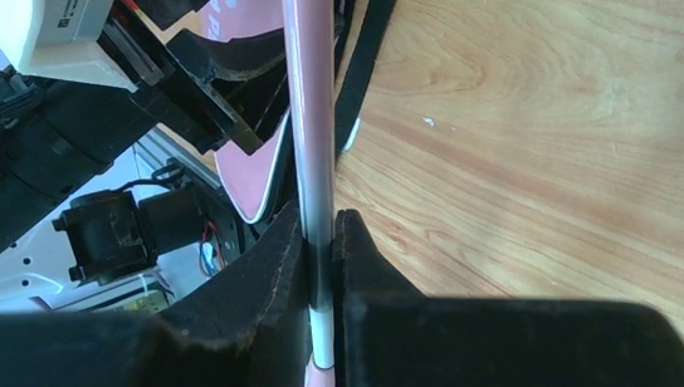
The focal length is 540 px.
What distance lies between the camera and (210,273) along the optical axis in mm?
618

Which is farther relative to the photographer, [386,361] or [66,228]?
[66,228]

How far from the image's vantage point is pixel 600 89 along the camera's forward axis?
18.0cm

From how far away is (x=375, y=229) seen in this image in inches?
12.88

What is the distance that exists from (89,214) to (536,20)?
0.447m

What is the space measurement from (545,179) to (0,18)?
0.192 m

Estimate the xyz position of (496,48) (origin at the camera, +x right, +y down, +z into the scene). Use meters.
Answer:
(0.062, -0.058, 0.211)

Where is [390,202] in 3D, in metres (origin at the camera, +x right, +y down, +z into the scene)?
(0.027, 0.005, 0.305)

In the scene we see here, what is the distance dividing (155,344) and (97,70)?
0.166 metres

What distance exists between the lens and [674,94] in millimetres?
161

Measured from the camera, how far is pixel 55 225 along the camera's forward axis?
48.8 centimetres

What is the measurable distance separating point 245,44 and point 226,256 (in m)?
0.375

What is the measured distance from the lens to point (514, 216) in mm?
231

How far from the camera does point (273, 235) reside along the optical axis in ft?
0.382

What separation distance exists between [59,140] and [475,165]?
0.176m

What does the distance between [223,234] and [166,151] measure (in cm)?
16.1

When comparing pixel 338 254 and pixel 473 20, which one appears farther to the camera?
pixel 473 20

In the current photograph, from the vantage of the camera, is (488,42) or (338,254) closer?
(338,254)

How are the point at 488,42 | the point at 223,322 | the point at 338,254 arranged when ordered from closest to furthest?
the point at 223,322 < the point at 338,254 < the point at 488,42

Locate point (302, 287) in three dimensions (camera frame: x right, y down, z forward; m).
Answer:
(-0.007, 0.017, 0.098)

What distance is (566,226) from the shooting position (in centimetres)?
21.1

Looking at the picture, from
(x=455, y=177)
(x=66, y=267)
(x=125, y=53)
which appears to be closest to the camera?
(x=125, y=53)

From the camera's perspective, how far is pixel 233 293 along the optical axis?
8.6 centimetres
